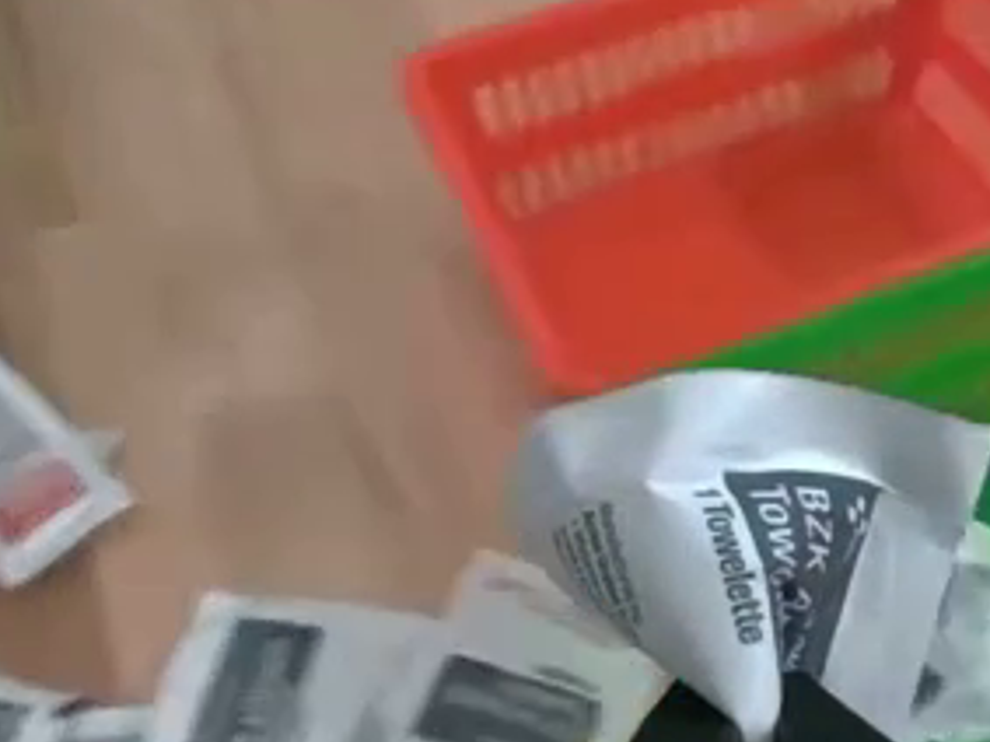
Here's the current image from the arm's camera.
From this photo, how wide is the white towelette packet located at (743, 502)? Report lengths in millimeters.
45mm.
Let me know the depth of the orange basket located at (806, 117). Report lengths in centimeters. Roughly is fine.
31cm.
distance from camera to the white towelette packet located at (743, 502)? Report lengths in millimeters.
110mm.
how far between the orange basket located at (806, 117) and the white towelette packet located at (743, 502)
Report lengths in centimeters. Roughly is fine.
23cm.
